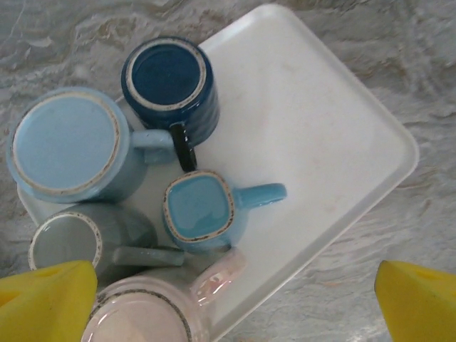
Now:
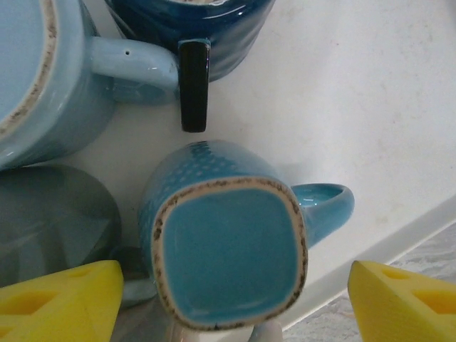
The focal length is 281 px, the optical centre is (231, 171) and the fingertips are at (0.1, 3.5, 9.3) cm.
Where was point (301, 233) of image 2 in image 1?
[228, 191]
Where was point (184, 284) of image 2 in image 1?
[179, 220]
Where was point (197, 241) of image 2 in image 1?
[182, 201]
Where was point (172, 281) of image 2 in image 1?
[173, 219]
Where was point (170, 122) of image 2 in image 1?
[178, 171]
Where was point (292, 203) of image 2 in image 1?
[221, 178]
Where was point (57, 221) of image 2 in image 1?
[122, 220]
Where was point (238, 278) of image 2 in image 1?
[202, 216]
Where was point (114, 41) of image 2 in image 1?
[141, 131]
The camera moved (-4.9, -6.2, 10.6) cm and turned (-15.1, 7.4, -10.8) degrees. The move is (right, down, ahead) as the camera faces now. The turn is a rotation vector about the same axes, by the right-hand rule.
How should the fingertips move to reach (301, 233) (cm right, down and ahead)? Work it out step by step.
In image 1: (228, 191)
Lens distortion: small
With the camera's turn undone = (228, 191) rotated by (15.1, -7.4, 10.8) degrees = (194, 112)
Disparity in y = 112 - 233 = -121 px
Pixels from centre = 112 - 171 = -59 px
Depth = (focal length * move down - pixels from centre * move ahead) / disparity = (281 * (-6.2) - (-59) * 10.6) / (-121) = (-1742.2 - (-625.4)) / (-121) = -1116.8 / (-121) = 9.2 cm
Right of the camera = (x - centre x) * depth / focal length = (301 - 231) * 9.2 / 281 = 2.3 cm
Down from the camera = (y - centre y) * depth / focal length = (233 - 171) * 9.2 / 281 = 2.0 cm
From the fingertips = (right, down, depth) - fingertips = (2.3, 2.0, 9.2) - (0.1, 3.5, 9.3) = (2.2, -1.5, -0.1) cm
Would the fingertips close on that exact spot? maybe
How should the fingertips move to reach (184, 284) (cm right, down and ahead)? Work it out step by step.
In image 1: (179, 220)
Lens distortion: small
With the camera's turn undone = (179, 220) rotated by (15.1, -7.4, 10.8) degrees = (139, 132)
Disparity in y = 132 - 284 = -152 px
Pixels from centre = 132 - 171 = -39 px
Depth = (focal length * move down - pixels from centre * move ahead) / disparity = (281 * (-6.2) - (-39) * 10.6) / (-152) = (-1742.2 - (-413.4)) / (-152) = -1328.8 / (-152) = 8.7 cm
Right of the camera = (x - centre x) * depth / focal length = (184 - 231) * 8.7 / 281 = -1.5 cm
Down from the camera = (y - centre y) * depth / focal length = (284 - 171) * 8.7 / 281 = 3.5 cm
From the fingertips = (right, down, depth) - fingertips = (-1.5, 3.5, 8.7) - (0.1, 3.5, 9.3) = (-1.6, 0.0, -0.6) cm
Would the fingertips close on that exact spot? yes
